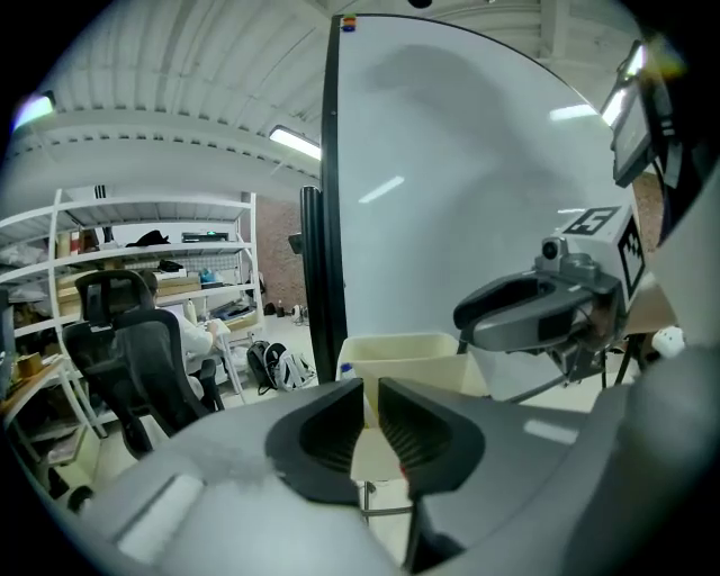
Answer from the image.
Query: Which is farther away in this picture, the surface at (298, 162) or the surface at (471, 187)? Tell me briefly.
Result: My answer is the surface at (298, 162).
Query: So how far away from us is the surface at (429, 336) in this picture? Tell me briefly.
Result: The surface at (429, 336) sits about 18 cm away.
Query: distance camera the surface at (285, 223)
Tell me briefly.
Result: Roughly 373 cm from the viewpoint.
Query: How far back from the lens is the surface at (405, 222)? Tell me briefly.
Result: 16 cm.
Query: what depth is the surface at (492, 218) at
Tell me briefly.
Result: 16 cm.
Query: how far away is the surface at (396, 282) from the camera in this shot
Tell me briefly.
Result: 17 cm, roughly.
Query: Judging from the image, how far is the surface at (285, 223) from the surface at (396, 282)? Tell me briefly.
Result: Around 438 cm, point to point.
Query: What's the straight distance from the surface at (471, 187) over to the surface at (492, 218)? Tell me briefly.
Result: Looks like 4 cm.
